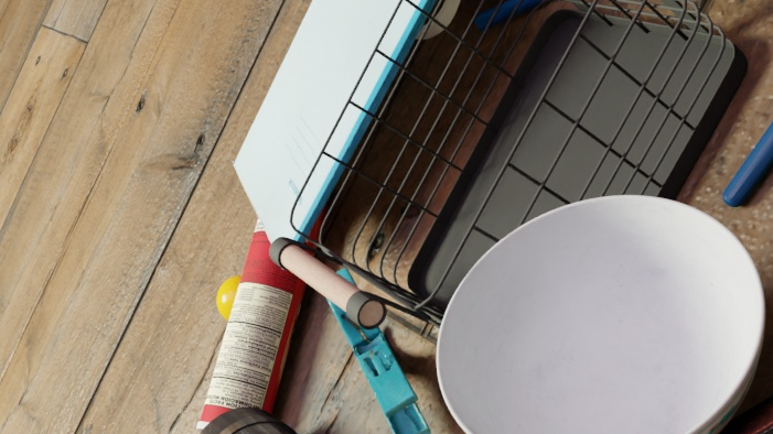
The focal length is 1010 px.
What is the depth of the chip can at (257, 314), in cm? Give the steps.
Edge pixels: (259, 223), (205, 425)
Real span across the view ≈ 16.0 cm
Span in pixels = √((259 − 205)² + (425 − 223)²) = 209 px
Depth = focal length × real span / span in pixels = 1010 × 16.0 / 209 = 77.3 cm
